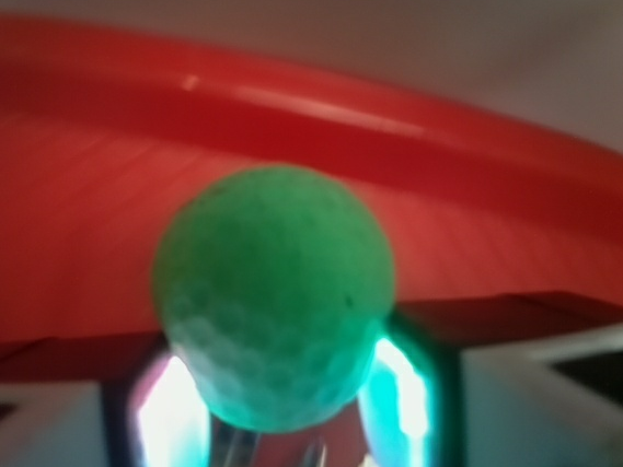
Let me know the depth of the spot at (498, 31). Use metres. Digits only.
0.12
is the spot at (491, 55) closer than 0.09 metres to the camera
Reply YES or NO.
NO
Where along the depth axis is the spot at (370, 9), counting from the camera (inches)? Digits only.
4
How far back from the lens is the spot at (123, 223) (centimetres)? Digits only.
8
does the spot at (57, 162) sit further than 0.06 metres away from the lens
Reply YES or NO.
YES
